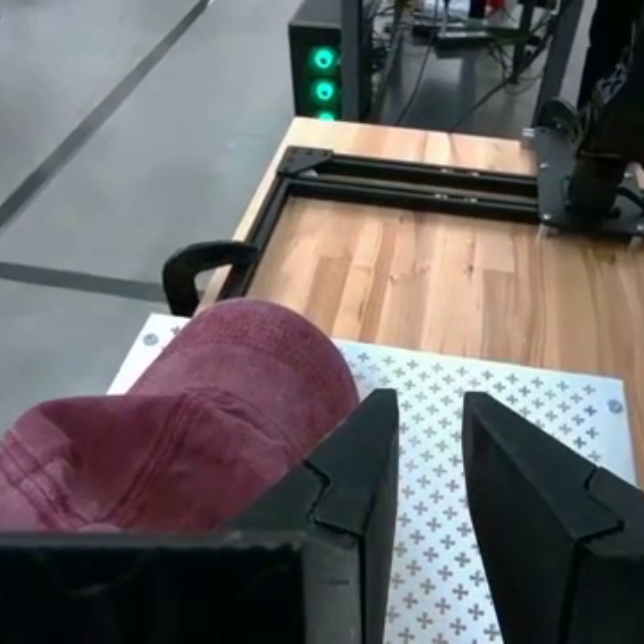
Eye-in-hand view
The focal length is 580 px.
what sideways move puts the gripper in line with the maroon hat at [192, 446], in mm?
97 mm to the left

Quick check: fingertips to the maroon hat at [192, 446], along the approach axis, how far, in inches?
5.3 in

